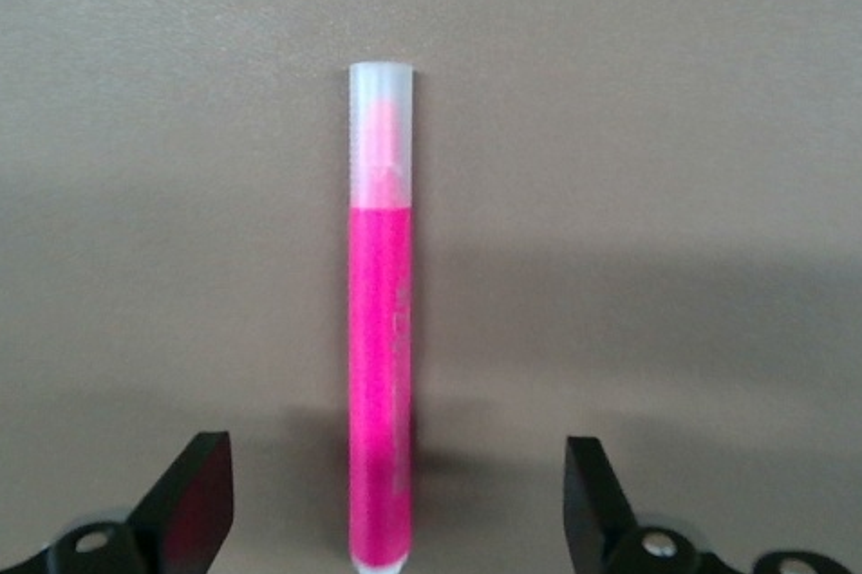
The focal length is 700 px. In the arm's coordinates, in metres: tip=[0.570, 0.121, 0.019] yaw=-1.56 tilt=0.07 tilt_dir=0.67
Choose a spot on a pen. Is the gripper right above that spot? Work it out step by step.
Pen: at (382, 336)
Going straight down, the gripper lands at: (409, 442)
Offset right in the image ≈ -0.006 m
Offset up in the image ≈ 0.028 m
Image right, in the arm's axes = (cos(yaw), sin(yaw)) = (cos(-1.56), sin(-1.56)) = (0.011, -1.000)
Image up, in the arm's axes = (-sin(yaw), cos(yaw)) = (1.000, 0.011)
Move = offset right × image right + offset up × image up = -0.006 × (0.011, -1.000) + 0.028 × (1.000, 0.011) = (0.028, 0.006) m
New position = tip + move = (0.570, 0.121) + (0.028, 0.006) = (0.598, 0.127) m
Distance to move = √(0.028² + 0.006²) = 0.029 m
Lined up (within 0.02 m)? 0.029 ≥ 0.02, so no
